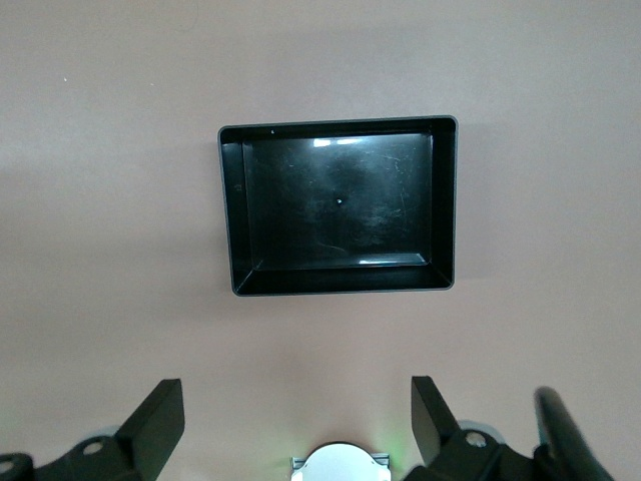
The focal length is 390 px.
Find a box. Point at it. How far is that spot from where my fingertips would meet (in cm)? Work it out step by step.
Where the fingertips would meet: pixel (297, 383), depth ≈ 16.4 cm
Box: pixel (341, 280), depth ≈ 60.4 cm
Forward = object depth - fingertip depth = 60.4 - 16.4 = 44.0 cm
Right of the fingertips ≈ 3.9 cm
Down from the fingertips ≈ -0.1 cm
Total distance = √(forward² + right² + down²) = √(44.0² + 3.9² + (-0.1)²) = 44.2 cm
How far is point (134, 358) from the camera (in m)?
0.712
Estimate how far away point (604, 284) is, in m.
0.647
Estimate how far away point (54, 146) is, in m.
0.633
